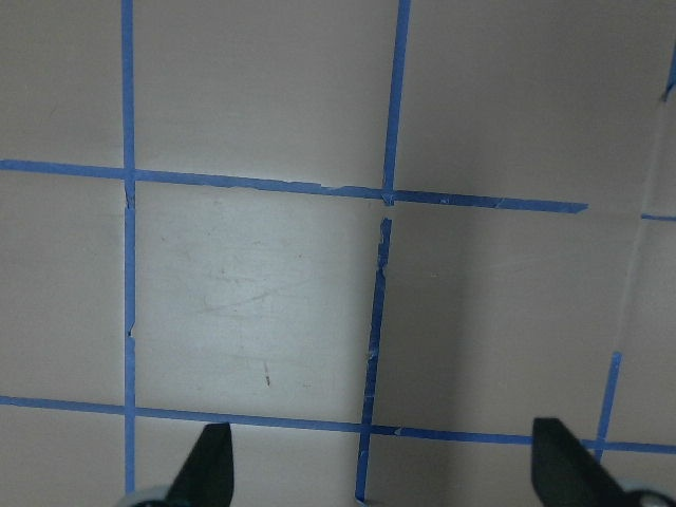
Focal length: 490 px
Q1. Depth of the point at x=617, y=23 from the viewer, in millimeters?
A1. About 425 millimetres from the camera.

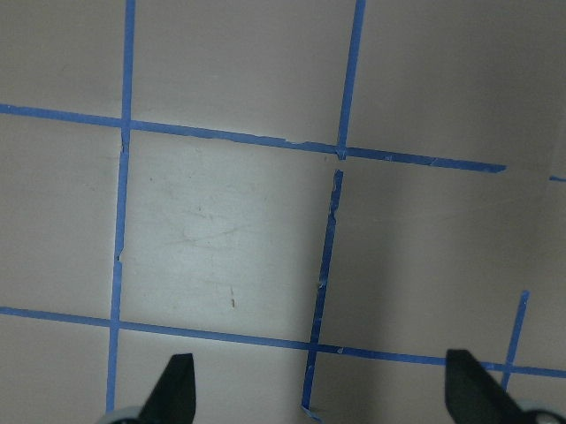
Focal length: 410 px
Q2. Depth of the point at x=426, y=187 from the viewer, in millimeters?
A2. About 465 millimetres from the camera.

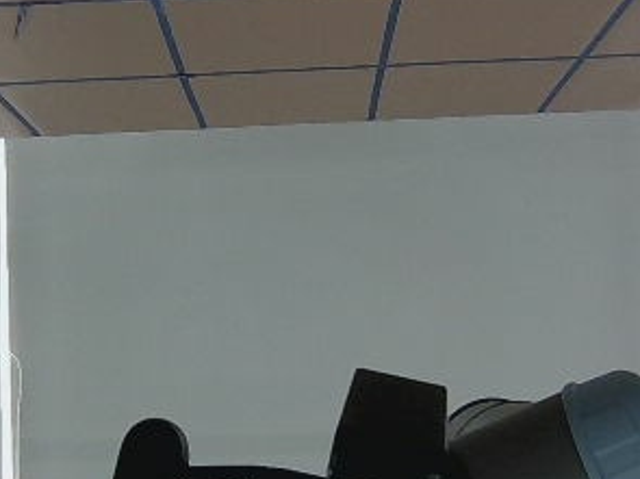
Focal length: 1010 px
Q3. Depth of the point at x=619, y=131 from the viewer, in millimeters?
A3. About 2569 millimetres from the camera.

